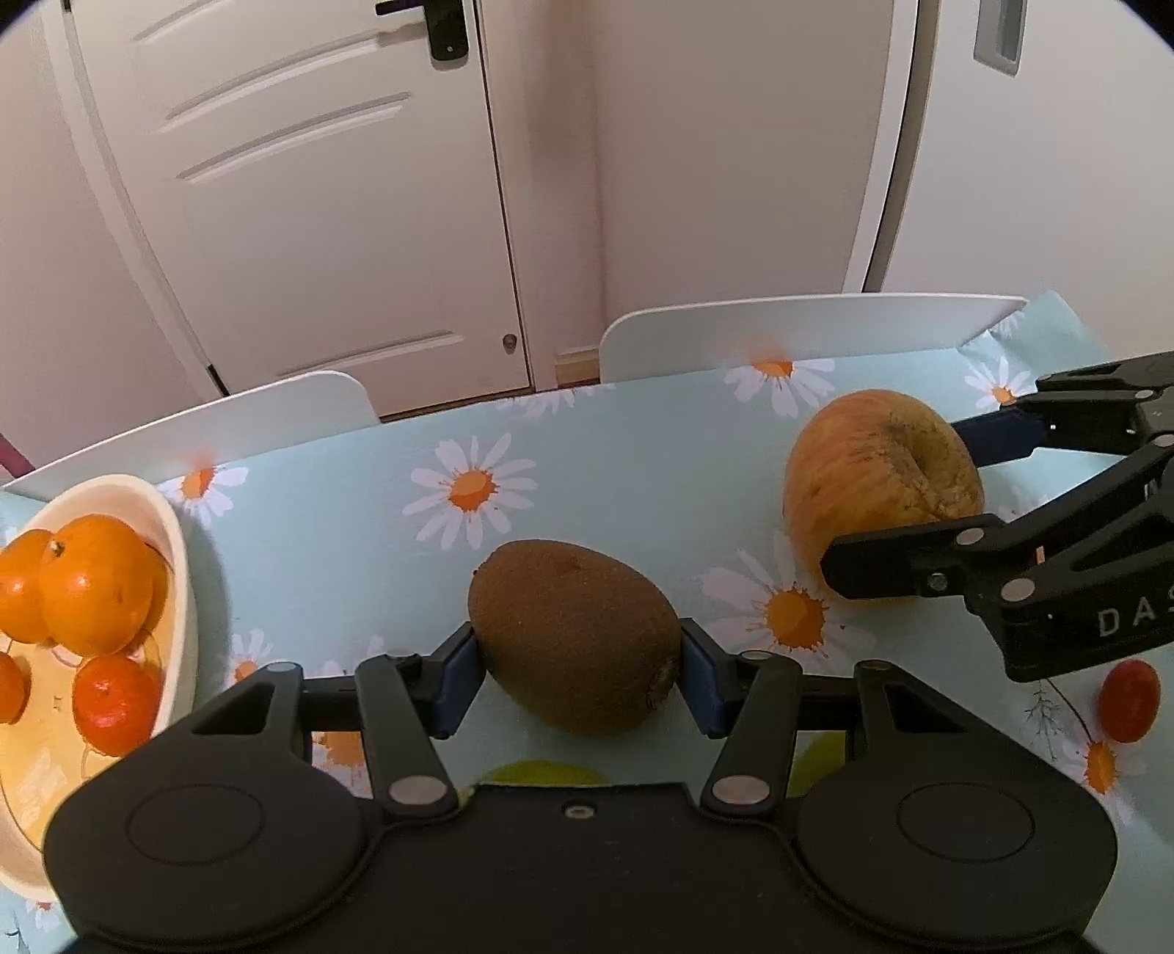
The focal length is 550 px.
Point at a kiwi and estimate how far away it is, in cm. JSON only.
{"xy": [577, 634], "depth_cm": 12.9}
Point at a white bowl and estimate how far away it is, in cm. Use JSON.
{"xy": [128, 498], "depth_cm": 18.7}
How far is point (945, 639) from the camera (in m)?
0.166
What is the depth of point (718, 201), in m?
0.466
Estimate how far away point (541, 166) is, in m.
0.898
